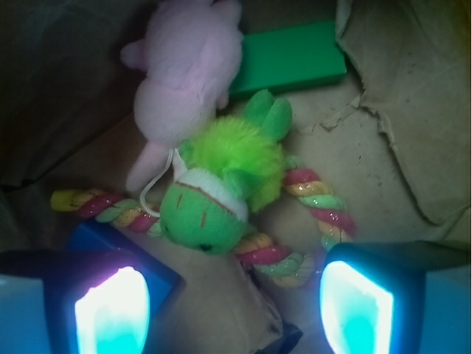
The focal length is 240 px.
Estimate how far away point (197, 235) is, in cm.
8.9
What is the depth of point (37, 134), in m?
0.117
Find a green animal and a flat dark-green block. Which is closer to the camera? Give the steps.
Green animal: at (222, 185), depth ≈ 9.0 cm
Flat dark-green block: at (291, 59), depth ≈ 12.0 cm
Comparison: 9.0 < 12.0
Answer: green animal
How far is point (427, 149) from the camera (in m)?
0.126
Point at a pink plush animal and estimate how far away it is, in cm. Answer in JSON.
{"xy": [188, 73], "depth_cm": 10.0}
